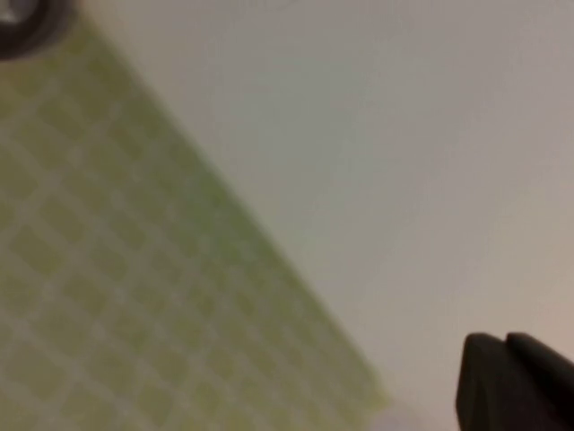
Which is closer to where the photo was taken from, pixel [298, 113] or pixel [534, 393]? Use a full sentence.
Weighing pixel [298, 113] against pixel [534, 393] for camera distance, the nearer is pixel [534, 393].
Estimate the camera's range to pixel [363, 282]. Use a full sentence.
The z-distance from the camera to pixel [363, 282] is 66.8 centimeters.
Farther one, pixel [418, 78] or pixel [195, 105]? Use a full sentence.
Comparing pixel [195, 105] and pixel [418, 78], the more distant object is pixel [195, 105].
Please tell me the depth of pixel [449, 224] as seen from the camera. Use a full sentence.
Pixel [449, 224] is at a depth of 56.6 centimeters.
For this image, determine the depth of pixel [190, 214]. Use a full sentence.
Seen from the camera, pixel [190, 214] lies at a depth of 57.9 centimeters.
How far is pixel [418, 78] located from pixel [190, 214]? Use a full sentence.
The Euclidean distance from pixel [418, 78] to pixel [190, 214] measures 26.7 centimeters.
